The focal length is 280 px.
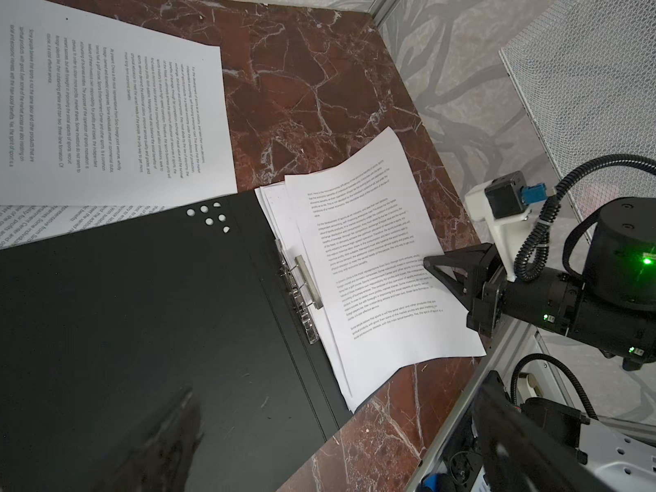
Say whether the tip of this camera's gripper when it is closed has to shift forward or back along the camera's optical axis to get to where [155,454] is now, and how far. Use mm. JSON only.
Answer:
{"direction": "back", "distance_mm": 20}

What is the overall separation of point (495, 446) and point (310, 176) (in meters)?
0.38

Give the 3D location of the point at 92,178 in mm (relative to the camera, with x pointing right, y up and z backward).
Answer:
(-235, 63, -283)

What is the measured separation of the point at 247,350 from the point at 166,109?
28.4 cm

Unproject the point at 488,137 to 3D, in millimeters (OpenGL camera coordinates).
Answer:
(346, 218, -582)

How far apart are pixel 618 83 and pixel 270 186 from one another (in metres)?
0.56

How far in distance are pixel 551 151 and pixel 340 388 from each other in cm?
46.4

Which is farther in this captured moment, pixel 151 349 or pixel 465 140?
pixel 465 140

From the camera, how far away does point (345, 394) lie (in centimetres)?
36.4

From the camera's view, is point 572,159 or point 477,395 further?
point 572,159

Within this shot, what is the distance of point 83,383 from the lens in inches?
9.63

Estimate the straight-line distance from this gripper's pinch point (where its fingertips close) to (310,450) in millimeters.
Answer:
291

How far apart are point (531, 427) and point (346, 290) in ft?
1.09

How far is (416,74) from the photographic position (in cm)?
64.1

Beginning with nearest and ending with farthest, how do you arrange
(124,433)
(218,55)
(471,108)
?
(124,433) < (218,55) < (471,108)

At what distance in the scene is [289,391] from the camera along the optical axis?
330 mm

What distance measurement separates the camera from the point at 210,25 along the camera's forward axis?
394 millimetres

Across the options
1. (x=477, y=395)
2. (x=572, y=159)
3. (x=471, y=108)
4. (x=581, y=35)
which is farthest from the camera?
(x=471, y=108)

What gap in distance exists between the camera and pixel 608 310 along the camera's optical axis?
224mm

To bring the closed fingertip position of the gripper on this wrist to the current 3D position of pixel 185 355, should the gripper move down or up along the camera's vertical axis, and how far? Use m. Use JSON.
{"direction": "down", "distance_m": 0.054}

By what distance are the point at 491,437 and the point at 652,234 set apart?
207mm

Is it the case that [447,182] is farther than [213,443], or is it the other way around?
[447,182]

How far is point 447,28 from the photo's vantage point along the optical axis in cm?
56.3

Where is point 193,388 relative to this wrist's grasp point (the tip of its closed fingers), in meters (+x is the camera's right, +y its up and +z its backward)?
(-0.137, -0.083, -0.189)

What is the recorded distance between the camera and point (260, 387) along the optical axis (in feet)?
1.03

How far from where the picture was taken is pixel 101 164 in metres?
0.29

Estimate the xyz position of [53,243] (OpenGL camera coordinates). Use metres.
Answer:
(-0.247, 0.003, -0.256)
